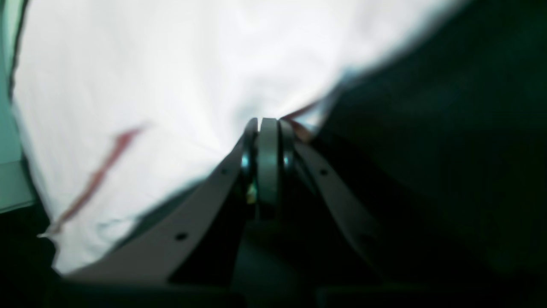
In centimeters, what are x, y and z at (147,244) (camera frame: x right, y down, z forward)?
(-3.0, 2.1, 5.5)

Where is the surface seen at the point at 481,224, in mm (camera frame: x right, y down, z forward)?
(80, 27, 89)

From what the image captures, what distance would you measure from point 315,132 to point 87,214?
1.197 feet

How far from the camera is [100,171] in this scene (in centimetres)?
27.3

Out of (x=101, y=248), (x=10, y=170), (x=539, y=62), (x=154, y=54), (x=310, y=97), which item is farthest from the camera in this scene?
(x=10, y=170)

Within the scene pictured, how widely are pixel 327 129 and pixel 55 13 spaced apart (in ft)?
1.093

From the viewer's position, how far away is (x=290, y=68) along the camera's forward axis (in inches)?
4.68

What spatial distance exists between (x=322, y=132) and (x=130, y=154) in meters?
0.197

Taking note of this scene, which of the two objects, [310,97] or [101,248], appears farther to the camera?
[101,248]

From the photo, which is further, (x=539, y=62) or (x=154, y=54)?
(x=154, y=54)

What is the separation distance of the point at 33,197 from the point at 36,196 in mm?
30

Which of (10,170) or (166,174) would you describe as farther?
(10,170)

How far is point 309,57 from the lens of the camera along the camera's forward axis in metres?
0.112

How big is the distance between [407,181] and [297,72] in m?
0.072

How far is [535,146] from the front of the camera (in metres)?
0.077

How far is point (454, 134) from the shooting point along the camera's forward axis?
0.088 meters

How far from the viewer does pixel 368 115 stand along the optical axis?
0.341 ft

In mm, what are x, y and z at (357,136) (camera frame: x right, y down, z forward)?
(39, -8, 108)

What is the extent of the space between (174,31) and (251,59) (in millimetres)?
69

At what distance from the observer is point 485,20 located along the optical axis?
0.078m

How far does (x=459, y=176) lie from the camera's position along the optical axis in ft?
0.296

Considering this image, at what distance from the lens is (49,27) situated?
270mm

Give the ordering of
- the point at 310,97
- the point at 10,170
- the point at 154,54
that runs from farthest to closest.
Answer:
the point at 10,170 > the point at 154,54 > the point at 310,97
